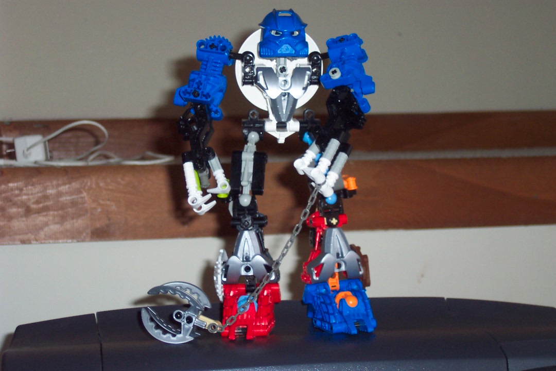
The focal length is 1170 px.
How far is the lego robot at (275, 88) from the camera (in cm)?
83.2
